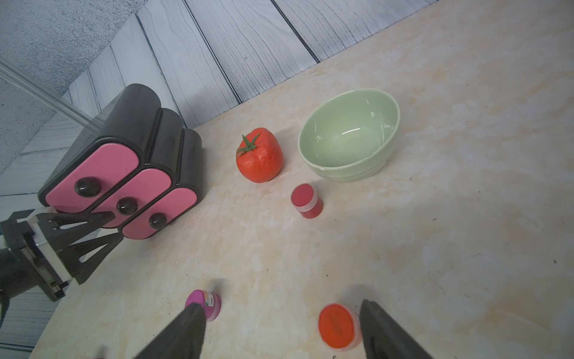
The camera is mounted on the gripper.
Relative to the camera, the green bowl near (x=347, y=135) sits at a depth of eleven inches.
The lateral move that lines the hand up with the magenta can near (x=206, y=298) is four inches to the left.
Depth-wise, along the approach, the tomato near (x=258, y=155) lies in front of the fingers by nine inches.
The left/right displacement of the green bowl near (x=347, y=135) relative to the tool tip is three inches to the right.
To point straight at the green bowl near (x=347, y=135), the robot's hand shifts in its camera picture up.
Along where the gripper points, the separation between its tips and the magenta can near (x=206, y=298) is four inches.
